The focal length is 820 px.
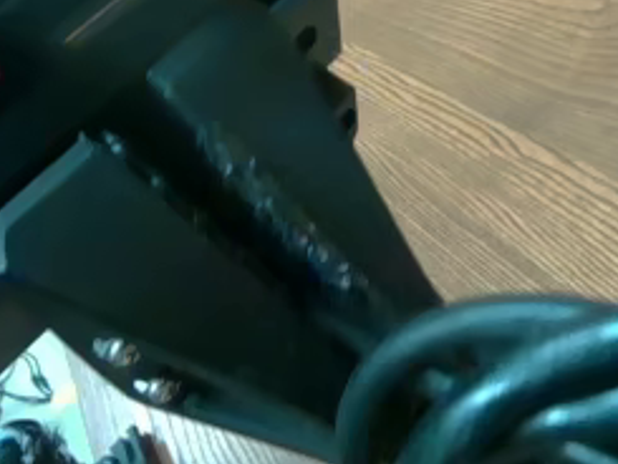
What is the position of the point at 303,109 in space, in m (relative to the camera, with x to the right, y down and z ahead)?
(-0.001, -0.016, 0.108)

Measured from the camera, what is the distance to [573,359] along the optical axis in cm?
7.9

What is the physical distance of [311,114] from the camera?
108mm

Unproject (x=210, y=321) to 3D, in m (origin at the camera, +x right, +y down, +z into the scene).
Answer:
(-0.012, 0.011, 0.101)

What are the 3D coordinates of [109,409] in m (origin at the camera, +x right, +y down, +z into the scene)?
(-0.173, 0.154, 0.732)

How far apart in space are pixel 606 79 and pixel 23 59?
0.516 meters

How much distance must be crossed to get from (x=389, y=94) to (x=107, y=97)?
62.9 cm

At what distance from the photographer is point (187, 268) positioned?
102mm

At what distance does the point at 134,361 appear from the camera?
124mm

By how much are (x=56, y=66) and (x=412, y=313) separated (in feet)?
0.187

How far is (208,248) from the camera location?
4.04 inches

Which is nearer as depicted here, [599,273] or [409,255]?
[409,255]

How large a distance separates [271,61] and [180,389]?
54mm

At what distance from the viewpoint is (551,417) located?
0.278 ft

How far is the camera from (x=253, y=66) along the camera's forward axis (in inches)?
4.26

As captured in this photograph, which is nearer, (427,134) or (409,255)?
(409,255)

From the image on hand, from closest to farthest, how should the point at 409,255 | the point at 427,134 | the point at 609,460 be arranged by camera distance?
the point at 609,460, the point at 409,255, the point at 427,134

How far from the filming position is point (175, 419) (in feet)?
2.175

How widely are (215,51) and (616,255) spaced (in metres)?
0.418

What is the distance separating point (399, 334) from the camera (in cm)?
10.1

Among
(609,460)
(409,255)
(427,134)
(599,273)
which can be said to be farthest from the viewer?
(427,134)
